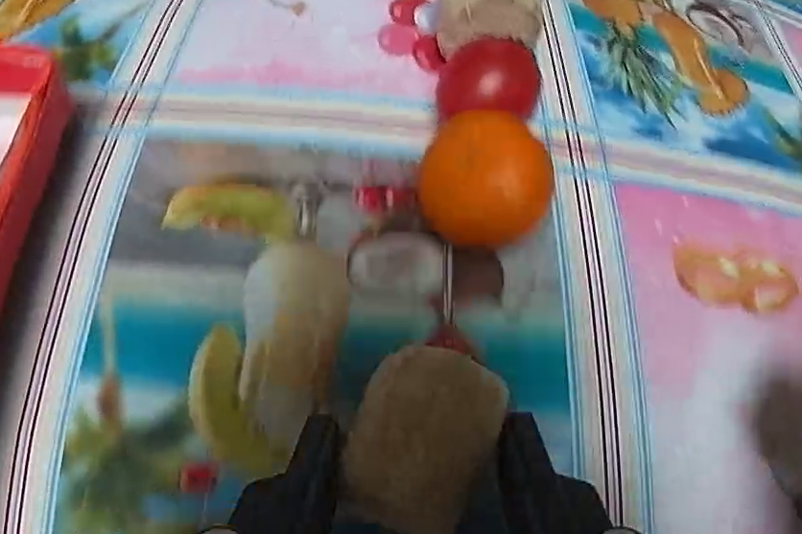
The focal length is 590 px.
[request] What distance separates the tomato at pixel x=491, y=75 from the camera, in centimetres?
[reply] About 15cm.
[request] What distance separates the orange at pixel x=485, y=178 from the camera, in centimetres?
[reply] About 13cm.
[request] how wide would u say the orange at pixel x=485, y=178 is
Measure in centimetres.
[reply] Around 3cm across.
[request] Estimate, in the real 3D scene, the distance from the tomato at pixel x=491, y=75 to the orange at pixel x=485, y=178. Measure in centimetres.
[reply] It comes to 4cm.
